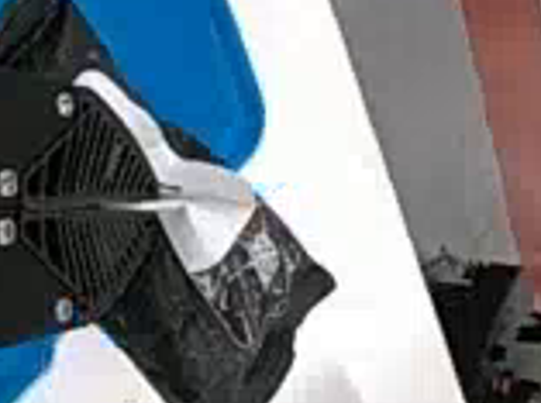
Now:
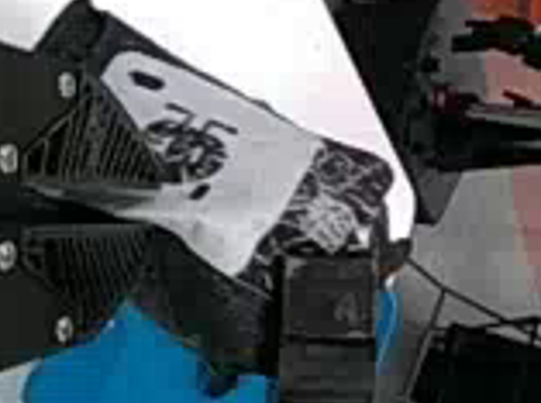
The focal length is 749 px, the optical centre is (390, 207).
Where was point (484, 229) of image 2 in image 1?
out of view
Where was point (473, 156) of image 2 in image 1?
out of view
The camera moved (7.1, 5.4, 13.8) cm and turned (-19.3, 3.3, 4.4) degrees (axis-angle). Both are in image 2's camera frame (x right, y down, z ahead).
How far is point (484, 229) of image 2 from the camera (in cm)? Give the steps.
Match in image 1: out of view, so can't triangulate
Depth ≈ 396.3 cm
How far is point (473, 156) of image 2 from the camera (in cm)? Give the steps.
Match in image 1: out of view, so can't triangulate
Depth ≈ 208.2 cm
